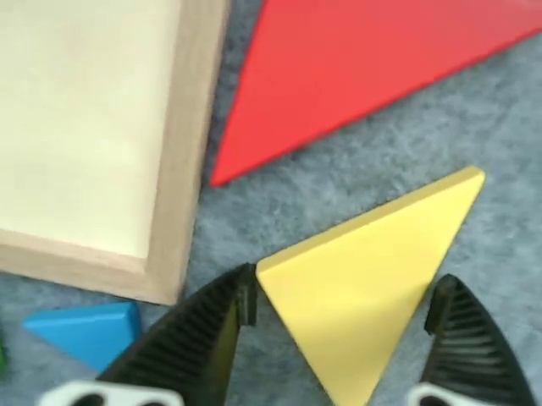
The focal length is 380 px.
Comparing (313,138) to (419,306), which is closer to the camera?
(313,138)

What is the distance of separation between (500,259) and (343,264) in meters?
0.05

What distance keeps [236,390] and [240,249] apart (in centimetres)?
5.5

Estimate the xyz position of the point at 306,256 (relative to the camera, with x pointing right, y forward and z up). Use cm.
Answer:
(0.7, 10.6, -1.5)

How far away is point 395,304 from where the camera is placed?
0.12 m

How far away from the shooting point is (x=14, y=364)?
0.14 m

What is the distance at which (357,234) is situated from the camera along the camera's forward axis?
103 mm

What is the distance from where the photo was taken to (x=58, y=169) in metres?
0.11

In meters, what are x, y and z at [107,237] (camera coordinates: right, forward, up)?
(-0.052, 0.115, -0.010)

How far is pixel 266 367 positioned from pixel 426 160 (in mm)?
87

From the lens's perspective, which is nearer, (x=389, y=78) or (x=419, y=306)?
(x=389, y=78)

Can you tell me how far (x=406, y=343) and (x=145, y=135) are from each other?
105 millimetres

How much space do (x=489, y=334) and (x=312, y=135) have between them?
0.06 metres

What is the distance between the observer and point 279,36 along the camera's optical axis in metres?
0.09

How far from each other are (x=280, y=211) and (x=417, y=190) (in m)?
0.04

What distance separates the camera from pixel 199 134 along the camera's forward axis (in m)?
0.10

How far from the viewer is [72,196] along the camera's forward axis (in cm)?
11.1

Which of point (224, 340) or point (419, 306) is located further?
point (419, 306)

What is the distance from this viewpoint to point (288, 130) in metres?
0.10

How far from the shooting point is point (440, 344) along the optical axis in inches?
3.42

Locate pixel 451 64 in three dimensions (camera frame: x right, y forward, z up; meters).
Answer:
(0.040, 0.090, 0.032)
